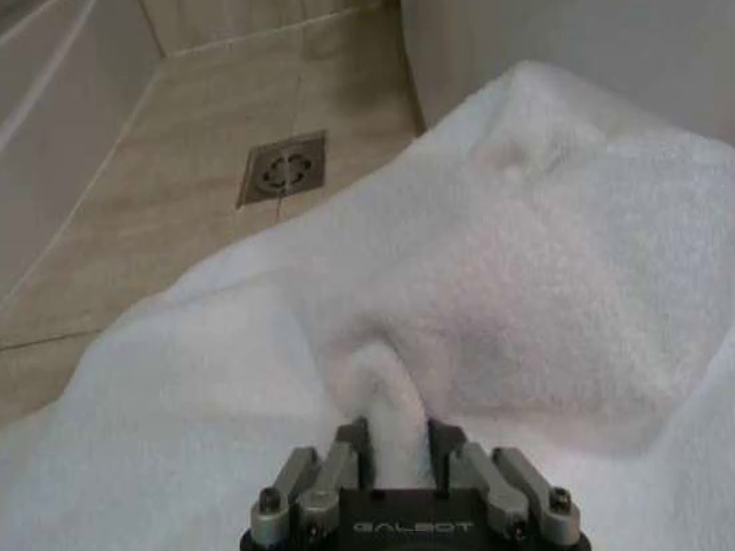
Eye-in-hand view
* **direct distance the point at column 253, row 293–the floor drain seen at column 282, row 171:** 237 mm
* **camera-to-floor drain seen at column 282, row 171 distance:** 497 mm
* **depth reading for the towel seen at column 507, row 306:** 194 mm
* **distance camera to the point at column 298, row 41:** 711 mm
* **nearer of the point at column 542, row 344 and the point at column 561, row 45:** the point at column 542, row 344
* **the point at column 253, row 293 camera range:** 283 mm
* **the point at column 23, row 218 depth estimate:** 467 mm
